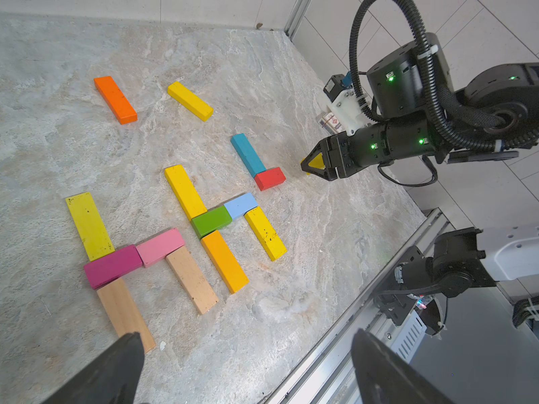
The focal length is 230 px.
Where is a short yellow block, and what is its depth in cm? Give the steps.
Position in the image: (180, 93)
Edges: (170, 85), (210, 116)
Apparent span = √((210 - 170)² + (116 - 85)²) = 51 px
Physical span ≈ 9.6 cm
Distance from the camera = focal length × physical span / apparent span = 230 × 9.6 / 51 = 43.3 cm
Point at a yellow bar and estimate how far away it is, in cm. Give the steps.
Position in the image: (86, 216)
Edges: (76, 195), (103, 256)
Apparent span = √((103 - 76)² + (256 - 195)²) = 67 px
Physical span ≈ 8.6 cm
Distance from the camera = focal length × physical span / apparent span = 230 × 8.6 / 67 = 29.5 cm
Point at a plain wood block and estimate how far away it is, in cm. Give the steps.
Position in the image: (180, 260)
Edges: (175, 251), (210, 308)
Apparent span = √((210 - 175)² + (308 - 251)²) = 67 px
Physical span ≈ 8.8 cm
Distance from the camera = focal length × physical span / apparent span = 230 × 8.8 / 67 = 30.2 cm
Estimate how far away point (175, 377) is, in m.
0.266
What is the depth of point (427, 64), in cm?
24.1
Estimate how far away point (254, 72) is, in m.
0.590
